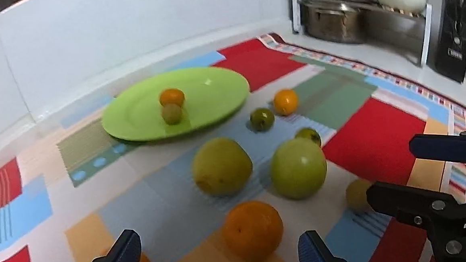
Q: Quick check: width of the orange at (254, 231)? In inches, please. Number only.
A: 1.6
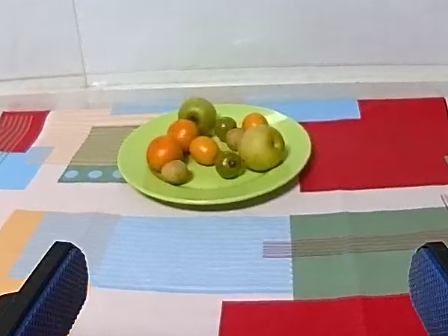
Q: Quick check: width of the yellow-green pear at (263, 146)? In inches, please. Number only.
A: 1.9
